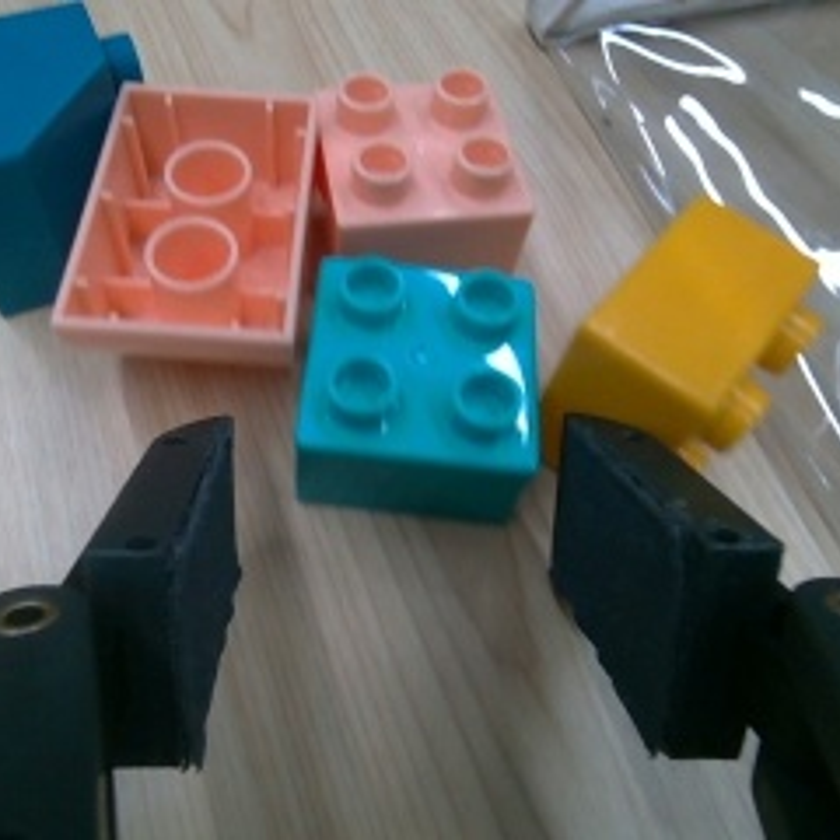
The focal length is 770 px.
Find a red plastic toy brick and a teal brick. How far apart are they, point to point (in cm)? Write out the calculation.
Red plastic toy brick: at (180, 288), depth ≈ 10.3 cm
Teal brick: at (414, 428), depth ≈ 9.8 cm
Gap across the image ≈ 3.6 cm
Depth gap = 10.3 − 9.8 = 0.5 cm
Straight-line distance = √(gap across the image² + depth gap²) = √(3.6² + 0.5²) = 3.6 cm
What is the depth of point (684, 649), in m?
0.067
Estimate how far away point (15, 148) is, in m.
0.104
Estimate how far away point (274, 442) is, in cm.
11.9
